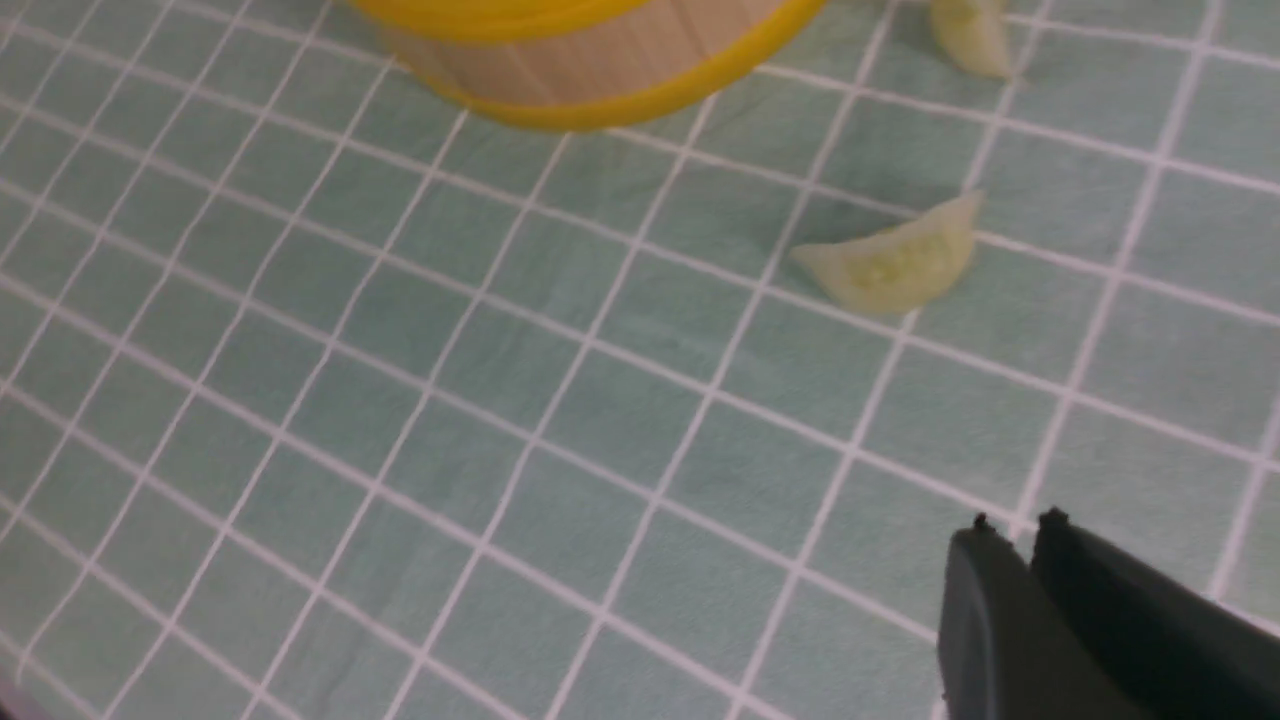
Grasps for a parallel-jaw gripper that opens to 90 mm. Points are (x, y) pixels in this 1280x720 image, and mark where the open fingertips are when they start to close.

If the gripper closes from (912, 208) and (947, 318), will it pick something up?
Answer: Yes

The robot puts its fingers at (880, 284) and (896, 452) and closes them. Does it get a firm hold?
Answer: No

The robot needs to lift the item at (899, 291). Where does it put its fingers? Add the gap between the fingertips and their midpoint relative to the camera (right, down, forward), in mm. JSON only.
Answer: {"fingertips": [[882, 202], [918, 356]], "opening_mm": 54, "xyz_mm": [74, -31, 281]}

